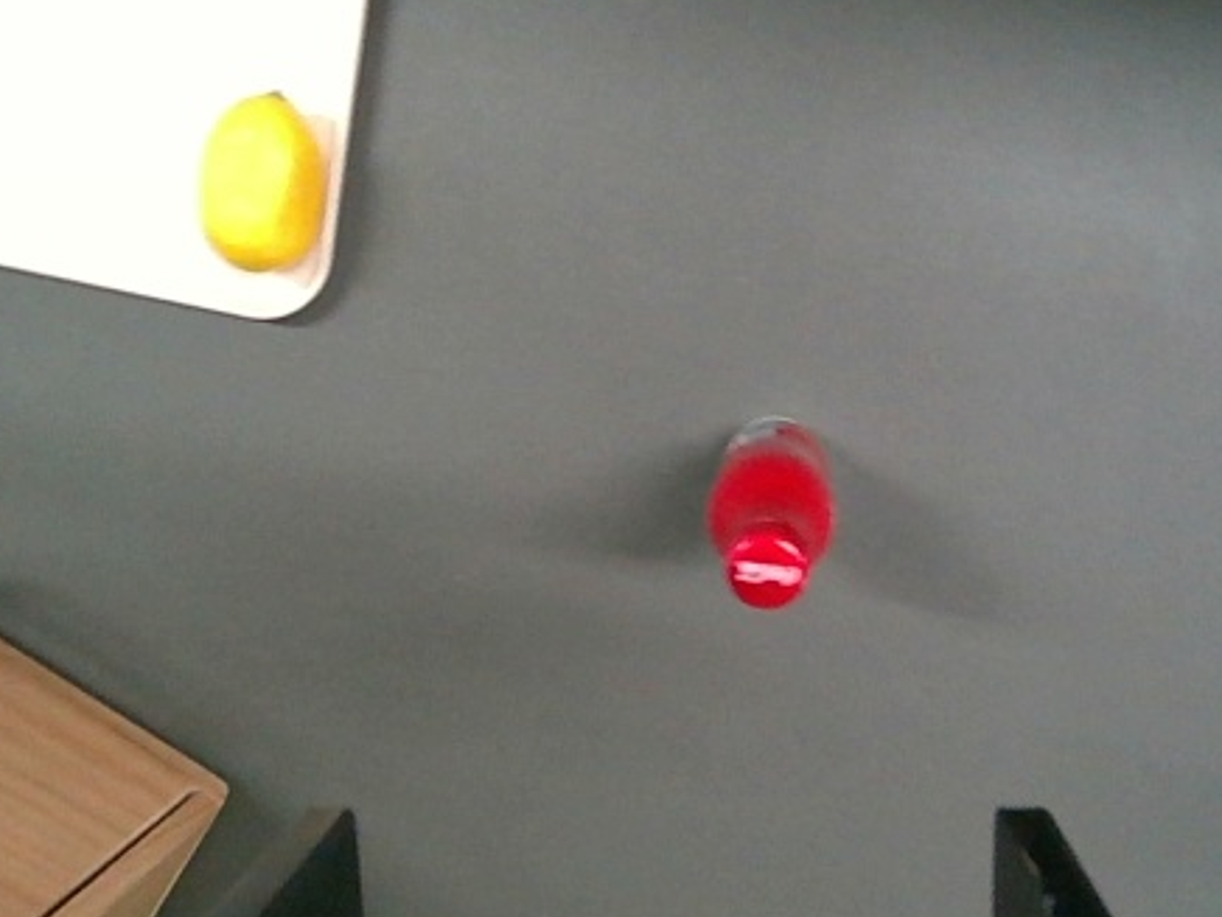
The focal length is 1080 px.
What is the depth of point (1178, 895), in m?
0.590
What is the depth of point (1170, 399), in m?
0.541
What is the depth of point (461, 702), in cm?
58.3
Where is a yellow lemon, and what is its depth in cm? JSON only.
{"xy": [262, 203], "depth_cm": 49.4}
